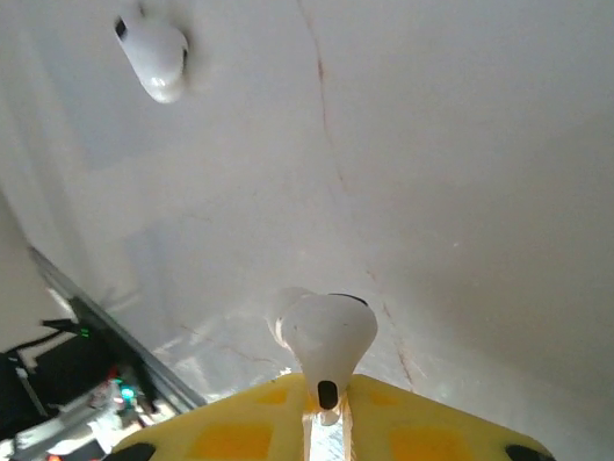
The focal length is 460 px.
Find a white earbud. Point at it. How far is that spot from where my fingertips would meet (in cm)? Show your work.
Where the fingertips would meet: pixel (328, 394), depth ≈ 9.4 cm
White earbud: pixel (154, 45), depth ≈ 11.5 cm
Ahead = object depth - fingertip depth = 11.5 - 9.4 = 2.1 cm
Right of the fingertips ≈ -4.4 cm
Down from the fingertips ≈ -8.1 cm
Straight-line distance = √(ahead² + right² + down²) = √(2.1² + (-4.4)² + (-8.1)²) = 9.5 cm
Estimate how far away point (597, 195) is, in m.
0.063
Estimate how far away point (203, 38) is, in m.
0.115
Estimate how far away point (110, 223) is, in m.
0.265
